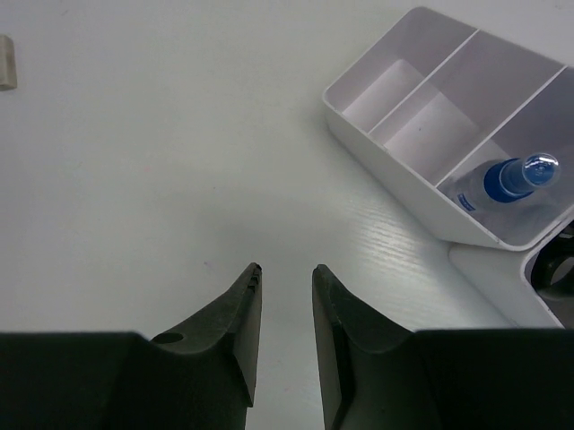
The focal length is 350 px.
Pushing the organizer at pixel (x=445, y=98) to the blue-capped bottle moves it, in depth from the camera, closer
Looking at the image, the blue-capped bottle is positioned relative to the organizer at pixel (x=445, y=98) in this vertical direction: down.
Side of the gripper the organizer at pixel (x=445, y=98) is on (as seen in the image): right
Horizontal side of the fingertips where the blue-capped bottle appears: right
